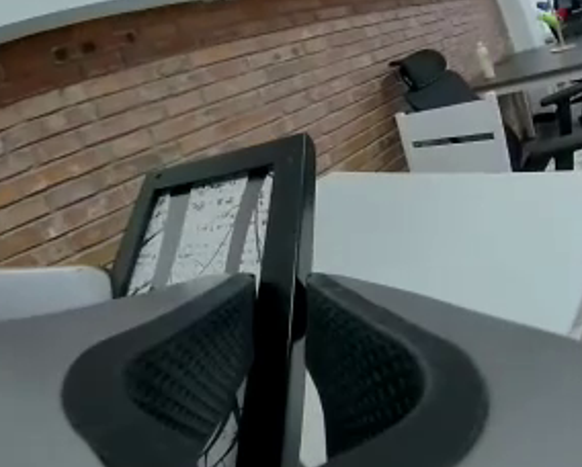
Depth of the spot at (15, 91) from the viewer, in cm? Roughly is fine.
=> I'd say 56 cm.
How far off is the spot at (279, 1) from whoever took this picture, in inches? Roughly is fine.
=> About 35 in from the camera.
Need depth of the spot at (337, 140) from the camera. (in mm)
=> That's 1107 mm.
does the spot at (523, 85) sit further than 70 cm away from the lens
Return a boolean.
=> True
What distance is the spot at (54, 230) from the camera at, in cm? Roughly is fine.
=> The camera is 68 cm from the spot at (54, 230).
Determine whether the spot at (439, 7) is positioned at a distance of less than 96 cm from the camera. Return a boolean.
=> False
